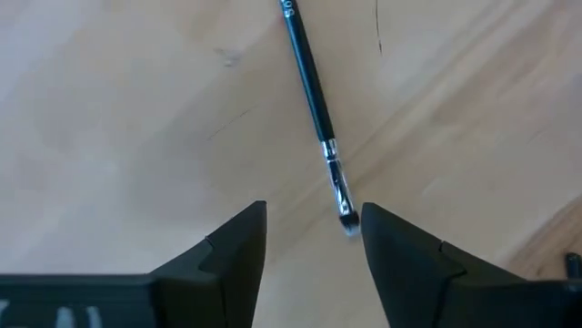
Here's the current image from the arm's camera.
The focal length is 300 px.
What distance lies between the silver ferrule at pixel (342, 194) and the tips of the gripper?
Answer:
The fingertips are 0.6 inches from the silver ferrule at pixel (342, 194).
